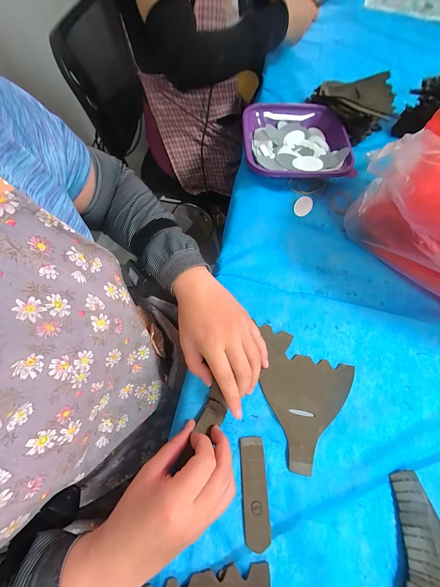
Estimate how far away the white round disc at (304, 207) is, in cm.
39.3
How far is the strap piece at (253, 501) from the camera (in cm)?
24.1
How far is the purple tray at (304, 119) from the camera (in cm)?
42.3
